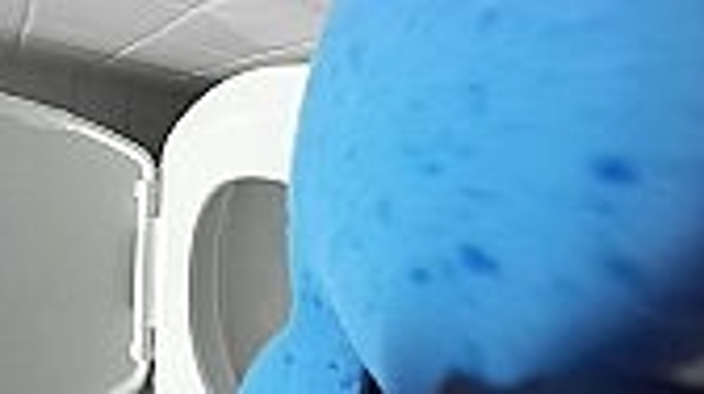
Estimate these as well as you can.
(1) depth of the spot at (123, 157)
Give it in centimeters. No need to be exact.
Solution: 43 centimeters
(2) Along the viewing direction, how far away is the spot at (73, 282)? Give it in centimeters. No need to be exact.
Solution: 40 centimeters
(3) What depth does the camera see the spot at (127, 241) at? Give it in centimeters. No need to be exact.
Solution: 43 centimeters
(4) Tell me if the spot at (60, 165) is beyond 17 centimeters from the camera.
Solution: yes
